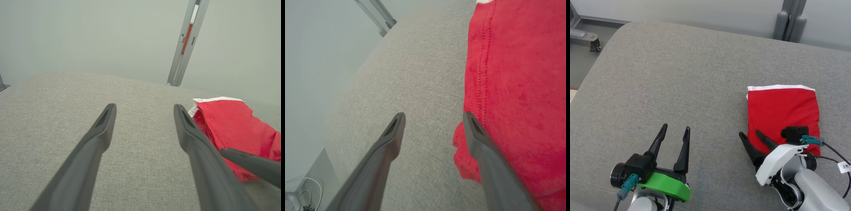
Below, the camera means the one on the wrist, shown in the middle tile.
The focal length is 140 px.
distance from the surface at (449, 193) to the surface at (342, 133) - 261 mm
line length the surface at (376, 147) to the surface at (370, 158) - 8 mm
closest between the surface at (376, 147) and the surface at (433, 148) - the surface at (376, 147)
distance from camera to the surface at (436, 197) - 133 mm
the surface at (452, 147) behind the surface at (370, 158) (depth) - 76 mm
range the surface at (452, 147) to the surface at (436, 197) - 48 mm
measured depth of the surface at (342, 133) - 300 mm
